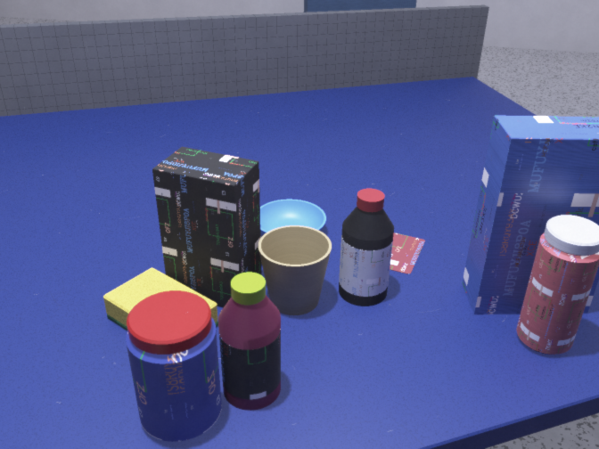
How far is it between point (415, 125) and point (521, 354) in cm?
62.7

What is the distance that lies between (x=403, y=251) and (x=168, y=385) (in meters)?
0.40

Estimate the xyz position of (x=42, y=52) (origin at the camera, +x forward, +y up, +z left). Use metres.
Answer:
(1.138, 0.310, 0.460)

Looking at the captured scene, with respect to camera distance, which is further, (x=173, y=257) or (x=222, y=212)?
(x=173, y=257)

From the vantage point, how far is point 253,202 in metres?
0.68

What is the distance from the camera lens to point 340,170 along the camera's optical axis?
1013mm

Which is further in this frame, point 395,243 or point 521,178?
point 395,243

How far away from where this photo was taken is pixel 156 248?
0.82 metres

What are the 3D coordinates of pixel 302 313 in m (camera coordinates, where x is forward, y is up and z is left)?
(0.703, -0.101, -0.004)

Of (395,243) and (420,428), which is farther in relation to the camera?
(395,243)

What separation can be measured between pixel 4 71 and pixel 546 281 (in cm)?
99.5

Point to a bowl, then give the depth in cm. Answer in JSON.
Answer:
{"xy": [291, 215], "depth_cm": 87.4}

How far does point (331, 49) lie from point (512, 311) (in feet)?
2.56

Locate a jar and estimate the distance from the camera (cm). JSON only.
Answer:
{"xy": [560, 283], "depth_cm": 59.7}

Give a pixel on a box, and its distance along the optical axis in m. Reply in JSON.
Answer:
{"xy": [542, 190], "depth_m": 0.619}

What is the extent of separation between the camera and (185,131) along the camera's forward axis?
3.721 ft

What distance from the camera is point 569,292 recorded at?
599mm

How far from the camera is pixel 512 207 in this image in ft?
2.06

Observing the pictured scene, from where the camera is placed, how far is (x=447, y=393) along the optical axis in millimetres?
605

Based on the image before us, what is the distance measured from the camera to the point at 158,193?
0.66 meters
